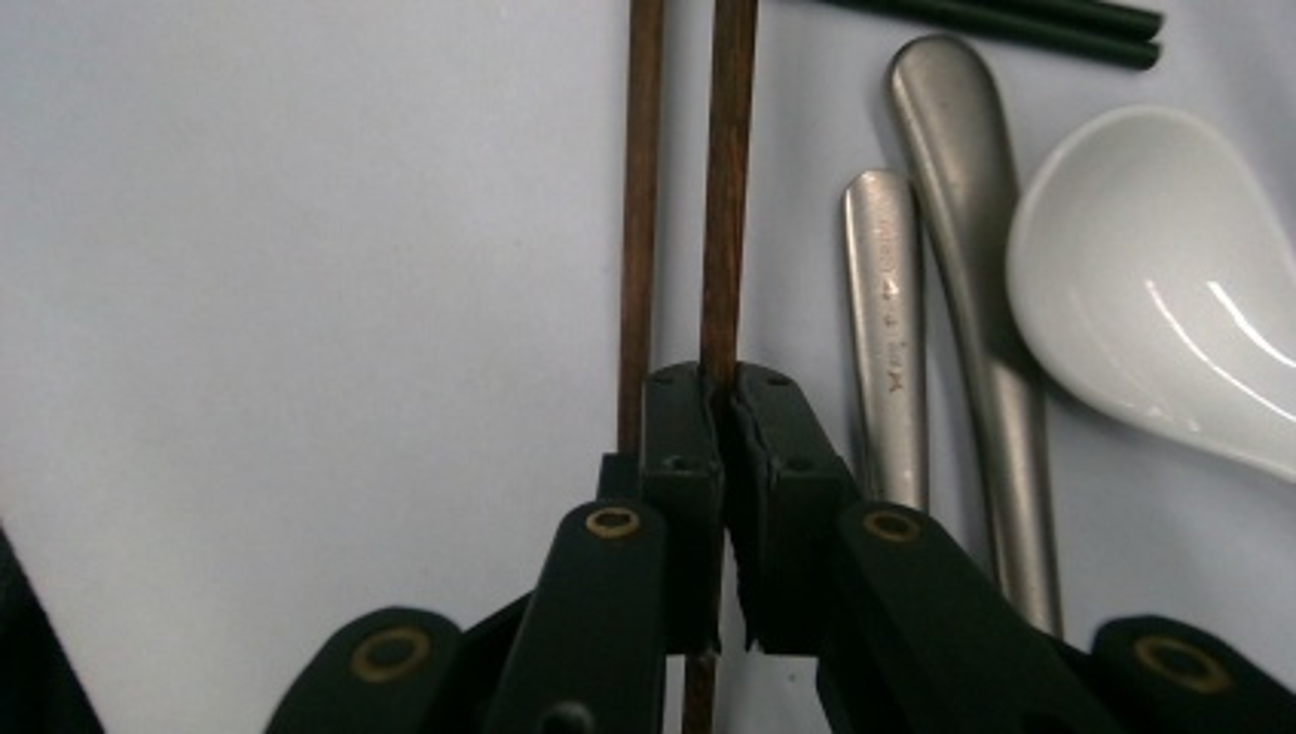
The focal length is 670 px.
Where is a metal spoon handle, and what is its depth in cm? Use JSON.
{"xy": [884, 255], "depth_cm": 11.1}
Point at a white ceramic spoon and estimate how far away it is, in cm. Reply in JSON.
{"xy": [1150, 252], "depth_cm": 10.0}
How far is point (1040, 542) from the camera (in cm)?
10.7
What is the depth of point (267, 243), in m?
0.118
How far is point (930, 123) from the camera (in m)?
0.108
